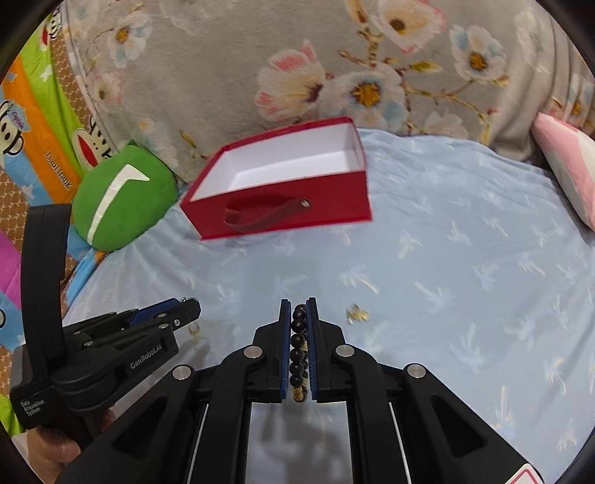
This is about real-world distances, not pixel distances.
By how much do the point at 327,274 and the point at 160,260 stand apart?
1.149ft

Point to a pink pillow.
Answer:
(569, 168)

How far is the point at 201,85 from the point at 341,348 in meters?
0.606

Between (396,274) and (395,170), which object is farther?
(395,170)

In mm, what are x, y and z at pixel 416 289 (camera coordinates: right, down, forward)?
(137, 46, 242)

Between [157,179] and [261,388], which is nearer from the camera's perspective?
[261,388]

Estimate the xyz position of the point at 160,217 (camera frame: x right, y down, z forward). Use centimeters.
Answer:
(-40.8, -9.5, 58.5)

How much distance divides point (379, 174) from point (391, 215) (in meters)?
0.123

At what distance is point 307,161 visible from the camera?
1.724 feet

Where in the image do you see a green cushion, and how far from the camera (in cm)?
[123, 197], 50.4 cm

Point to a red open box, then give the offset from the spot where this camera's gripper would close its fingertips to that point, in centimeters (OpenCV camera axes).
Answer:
[335,203], offset (5.4, -10.7, 21.2)

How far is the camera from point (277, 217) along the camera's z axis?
0.351 metres

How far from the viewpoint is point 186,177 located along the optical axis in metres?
0.637

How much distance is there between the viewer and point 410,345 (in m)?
0.195

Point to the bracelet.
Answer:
[298, 341]

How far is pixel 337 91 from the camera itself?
43.3 cm

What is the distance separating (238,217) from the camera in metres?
0.370

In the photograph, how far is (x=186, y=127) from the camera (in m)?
0.505

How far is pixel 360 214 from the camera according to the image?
35.4cm

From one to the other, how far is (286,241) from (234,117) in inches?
14.97

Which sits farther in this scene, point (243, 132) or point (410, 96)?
point (243, 132)
